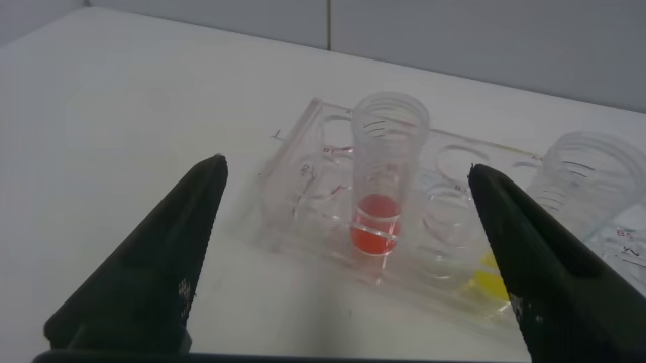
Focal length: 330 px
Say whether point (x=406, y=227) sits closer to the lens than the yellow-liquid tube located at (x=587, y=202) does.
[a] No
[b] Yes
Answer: a
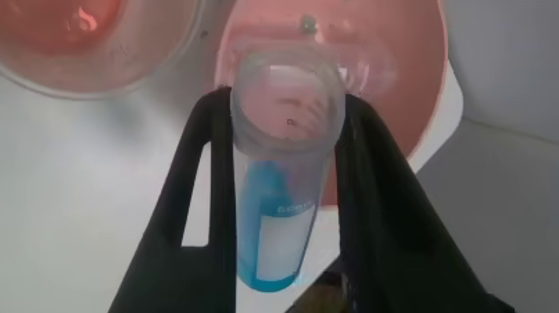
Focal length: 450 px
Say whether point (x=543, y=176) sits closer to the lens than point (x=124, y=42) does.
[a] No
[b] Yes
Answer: a
